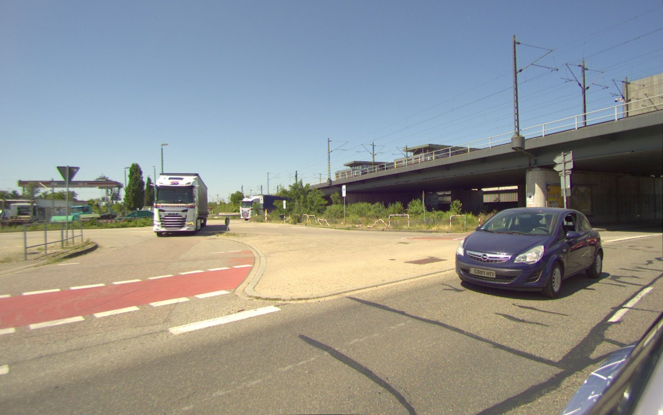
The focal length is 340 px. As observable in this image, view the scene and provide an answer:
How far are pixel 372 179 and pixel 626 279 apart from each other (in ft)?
163

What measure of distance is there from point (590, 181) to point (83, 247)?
3867 centimetres

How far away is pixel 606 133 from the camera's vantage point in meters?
23.0

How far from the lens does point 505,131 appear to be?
29490 millimetres

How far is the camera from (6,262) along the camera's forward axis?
9.99 m

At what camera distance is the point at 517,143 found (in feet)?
90.3

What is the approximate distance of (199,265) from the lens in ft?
30.1

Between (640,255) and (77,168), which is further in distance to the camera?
(77,168)

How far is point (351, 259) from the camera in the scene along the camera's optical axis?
1006 cm

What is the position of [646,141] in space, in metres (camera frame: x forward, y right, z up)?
(22.06, 20.59, 3.83)

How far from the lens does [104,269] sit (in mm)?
8789

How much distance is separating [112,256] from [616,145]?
30.3 meters

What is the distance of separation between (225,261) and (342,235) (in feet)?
37.9

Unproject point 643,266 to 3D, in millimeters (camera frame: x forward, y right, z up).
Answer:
(8553, 7885, -1517)

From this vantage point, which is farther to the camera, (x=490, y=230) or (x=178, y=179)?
(x=178, y=179)

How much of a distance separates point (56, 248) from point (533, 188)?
3170 centimetres

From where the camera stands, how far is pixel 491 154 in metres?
31.1

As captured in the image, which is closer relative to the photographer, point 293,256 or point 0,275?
point 0,275

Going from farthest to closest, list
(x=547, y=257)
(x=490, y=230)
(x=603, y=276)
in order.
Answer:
(x=603, y=276) → (x=490, y=230) → (x=547, y=257)

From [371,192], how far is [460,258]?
65.7 m

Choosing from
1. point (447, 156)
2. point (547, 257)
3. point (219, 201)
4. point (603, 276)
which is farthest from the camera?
point (219, 201)

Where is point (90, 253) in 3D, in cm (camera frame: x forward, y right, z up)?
(1247, -859, -175)

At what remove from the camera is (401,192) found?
7586 centimetres
